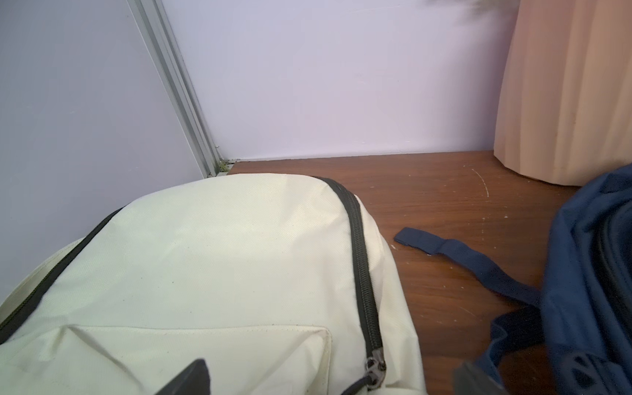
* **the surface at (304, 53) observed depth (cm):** 45.1
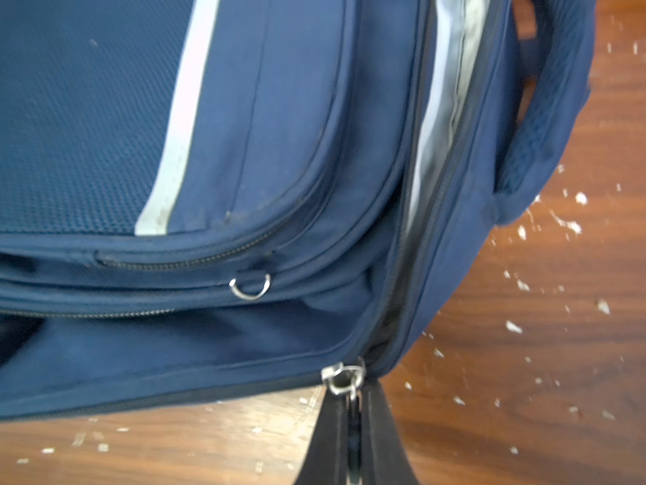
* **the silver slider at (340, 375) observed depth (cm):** 8.7
